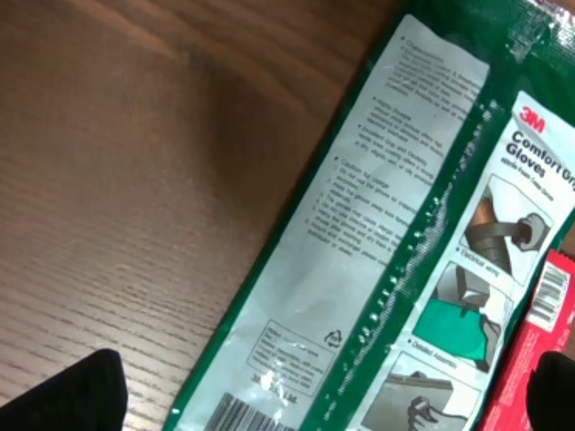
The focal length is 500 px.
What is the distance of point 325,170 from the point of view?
0.23m

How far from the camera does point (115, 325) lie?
23.3 cm

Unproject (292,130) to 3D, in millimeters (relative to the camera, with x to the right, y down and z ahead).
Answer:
(3, -41, 240)

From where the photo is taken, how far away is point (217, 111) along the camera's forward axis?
23.6 centimetres

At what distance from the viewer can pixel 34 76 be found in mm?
227

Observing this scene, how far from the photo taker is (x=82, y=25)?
229mm

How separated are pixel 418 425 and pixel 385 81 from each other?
6.41 inches

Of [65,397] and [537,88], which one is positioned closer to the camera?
[65,397]

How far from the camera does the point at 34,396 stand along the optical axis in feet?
0.26

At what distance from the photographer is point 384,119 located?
0.23 metres

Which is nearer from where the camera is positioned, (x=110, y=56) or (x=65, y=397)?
(x=65, y=397)

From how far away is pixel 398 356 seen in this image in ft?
0.76

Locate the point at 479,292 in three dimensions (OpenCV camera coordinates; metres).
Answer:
(0.092, 0.037, 0.234)

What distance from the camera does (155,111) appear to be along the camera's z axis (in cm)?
23.3

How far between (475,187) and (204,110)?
0.436 ft

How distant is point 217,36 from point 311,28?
0.04m

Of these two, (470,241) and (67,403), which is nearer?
(67,403)

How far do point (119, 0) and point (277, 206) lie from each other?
0.387ft

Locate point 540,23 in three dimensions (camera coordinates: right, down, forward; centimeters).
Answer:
(12.7, -9.6, 23.9)

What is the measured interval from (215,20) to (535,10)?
15.8 cm

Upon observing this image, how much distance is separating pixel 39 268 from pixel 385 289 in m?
0.15
